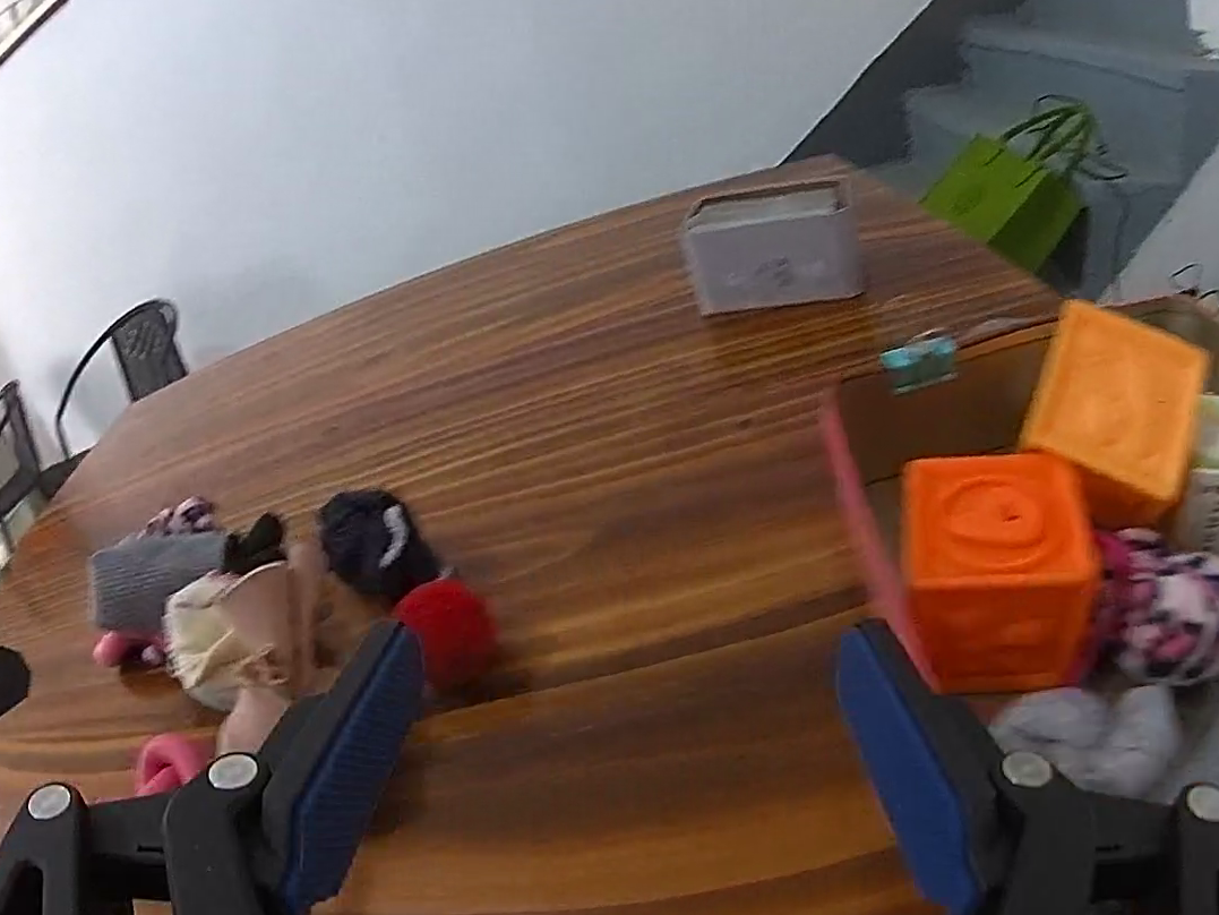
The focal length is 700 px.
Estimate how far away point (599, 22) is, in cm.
154.5
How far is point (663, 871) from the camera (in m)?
0.174
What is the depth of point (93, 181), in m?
1.704
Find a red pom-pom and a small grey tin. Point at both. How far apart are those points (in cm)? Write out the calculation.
Red pom-pom: at (445, 626), depth ~ 24.0 cm
Small grey tin: at (773, 247), depth ~ 40.9 cm
Offset across the image ~ 24.4 cm
Depth offset = 40.9 - 24.0 = 16.9 cm
Total distance = sqrt(offset across the image**2 + depth offset**2) = sqrt(24.4**2 + 16.9**2) = 29.7 cm
